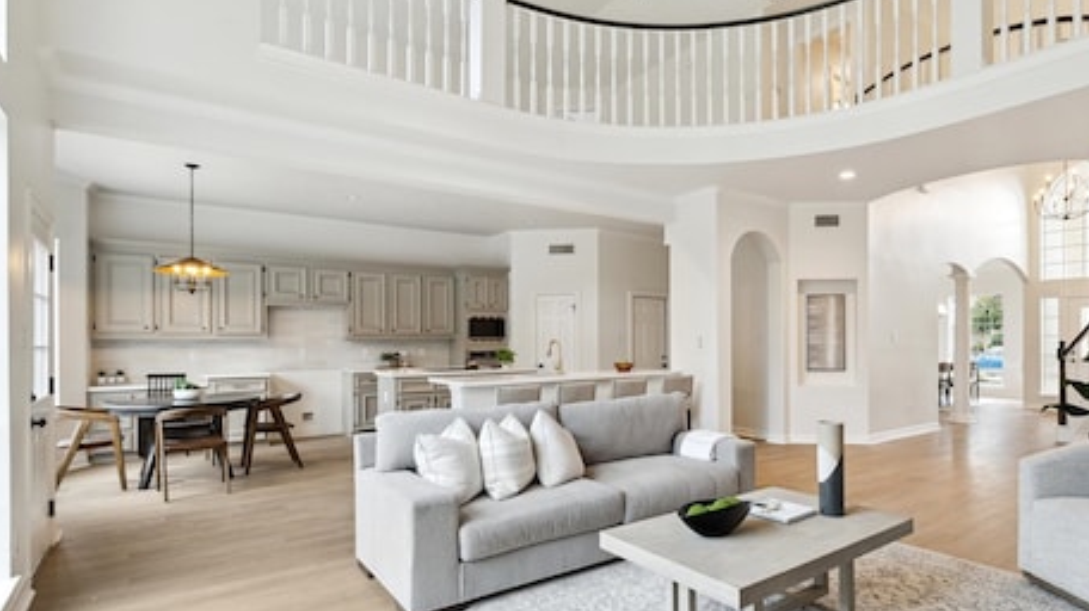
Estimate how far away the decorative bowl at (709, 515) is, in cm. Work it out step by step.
Edge pixels: (677, 515), (750, 505)
Actual span: about 28.4 cm
Span in the image = sqrt((750 - 677)^2 + (515 - 505)^2) = 74 px
Focal length: about 610 px
Distance from the camera = focal length * actual span / span in the image = 610 * 28.4 / 74 = 234.1 cm
